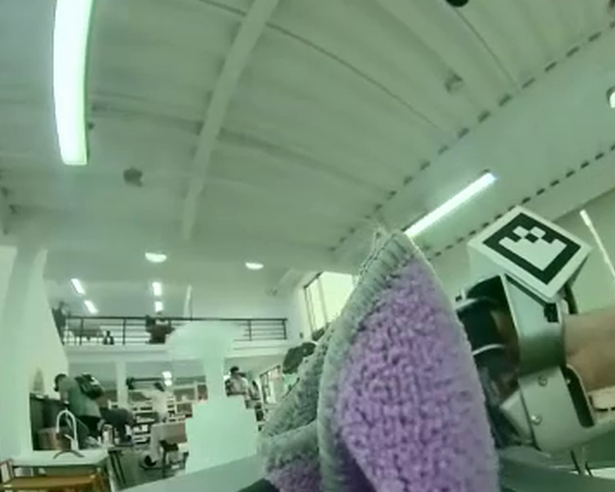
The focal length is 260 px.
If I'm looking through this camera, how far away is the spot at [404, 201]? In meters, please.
2.98 m

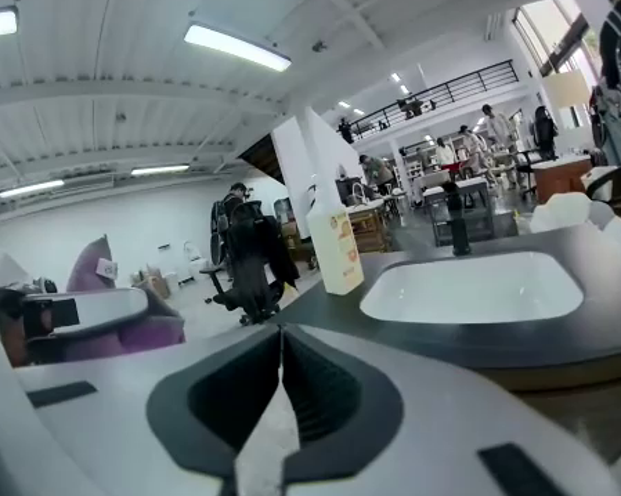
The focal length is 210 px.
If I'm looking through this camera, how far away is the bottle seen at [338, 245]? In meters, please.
0.51 m

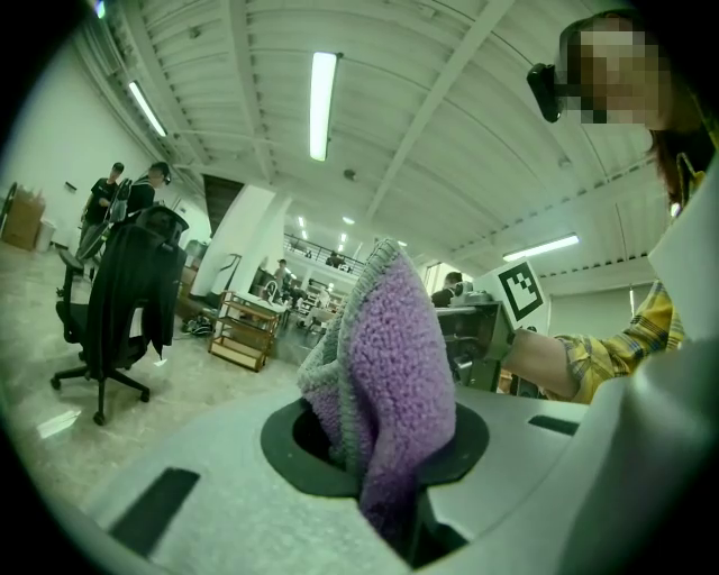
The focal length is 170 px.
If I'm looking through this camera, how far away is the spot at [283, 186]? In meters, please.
2.63 m

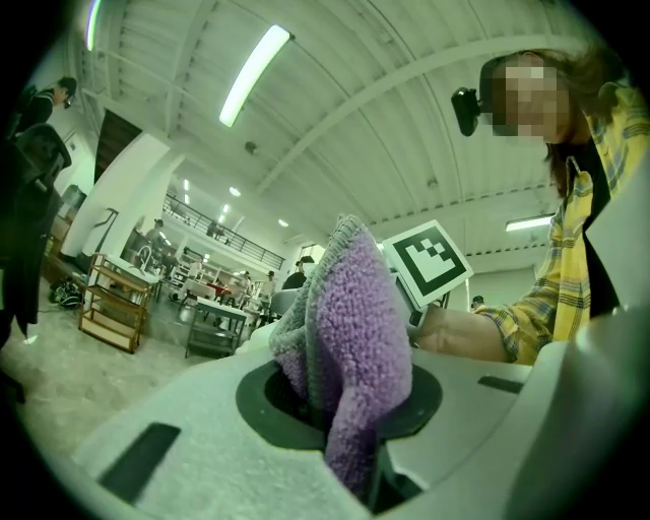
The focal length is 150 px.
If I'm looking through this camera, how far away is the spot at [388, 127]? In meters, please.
1.33 m

